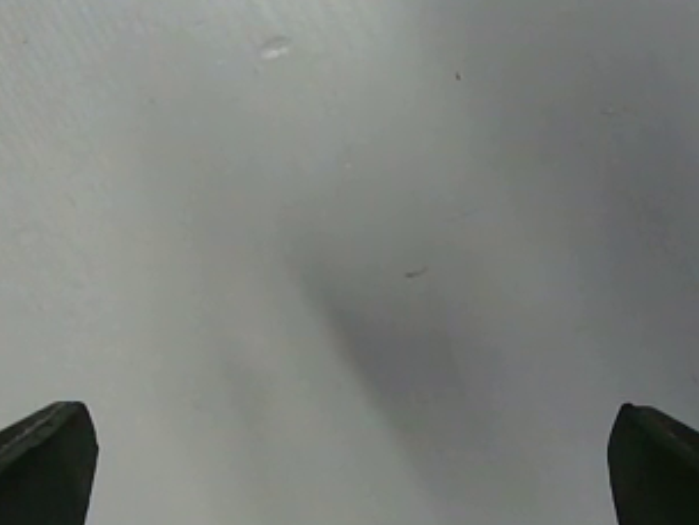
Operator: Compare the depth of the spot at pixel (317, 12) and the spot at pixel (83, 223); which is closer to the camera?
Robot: That's the spot at pixel (317, 12).
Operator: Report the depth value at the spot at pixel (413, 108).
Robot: The depth is 174 millimeters.
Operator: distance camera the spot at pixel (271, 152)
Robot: The depth is 185 millimeters.
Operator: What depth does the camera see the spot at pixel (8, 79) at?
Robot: Close to 193 millimeters.
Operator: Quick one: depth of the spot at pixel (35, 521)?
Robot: The camera is 121 millimeters from the spot at pixel (35, 521).
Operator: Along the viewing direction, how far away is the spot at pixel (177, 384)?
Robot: Roughly 218 millimeters.
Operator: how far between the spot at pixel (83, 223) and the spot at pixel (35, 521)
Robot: approx 96 millimeters
